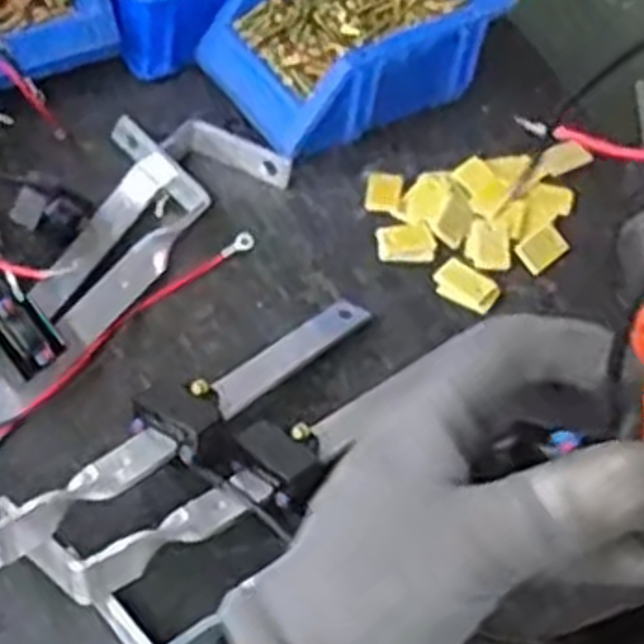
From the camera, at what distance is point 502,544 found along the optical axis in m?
0.32

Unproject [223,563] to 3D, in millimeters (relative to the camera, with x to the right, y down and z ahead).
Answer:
(-44, 109, 519)

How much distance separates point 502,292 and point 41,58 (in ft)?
1.00

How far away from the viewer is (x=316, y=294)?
0.63 metres

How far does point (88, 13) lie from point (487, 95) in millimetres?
253

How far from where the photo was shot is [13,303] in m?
0.54

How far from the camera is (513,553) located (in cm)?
32.1

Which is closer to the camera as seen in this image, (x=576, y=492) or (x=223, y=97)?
(x=576, y=492)

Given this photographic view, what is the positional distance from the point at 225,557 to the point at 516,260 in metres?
0.25

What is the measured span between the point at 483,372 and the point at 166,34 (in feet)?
1.38

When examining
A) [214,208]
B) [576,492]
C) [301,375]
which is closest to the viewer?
[576,492]

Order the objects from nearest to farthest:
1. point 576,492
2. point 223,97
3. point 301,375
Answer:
point 576,492
point 301,375
point 223,97

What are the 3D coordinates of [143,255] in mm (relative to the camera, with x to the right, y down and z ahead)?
(-96, -36, 619)

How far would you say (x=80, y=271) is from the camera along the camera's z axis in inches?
24.22

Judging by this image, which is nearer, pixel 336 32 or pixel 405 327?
pixel 405 327

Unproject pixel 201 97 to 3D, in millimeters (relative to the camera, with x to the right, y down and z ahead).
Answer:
(-76, -141, 732)

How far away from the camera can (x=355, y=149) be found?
0.71m

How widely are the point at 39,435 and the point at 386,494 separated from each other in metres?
0.26

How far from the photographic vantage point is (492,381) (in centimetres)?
35.8

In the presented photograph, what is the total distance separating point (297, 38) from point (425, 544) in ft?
1.45

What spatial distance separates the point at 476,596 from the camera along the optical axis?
32.2cm

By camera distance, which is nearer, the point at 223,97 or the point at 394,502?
the point at 394,502

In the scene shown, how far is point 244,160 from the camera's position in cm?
68.2
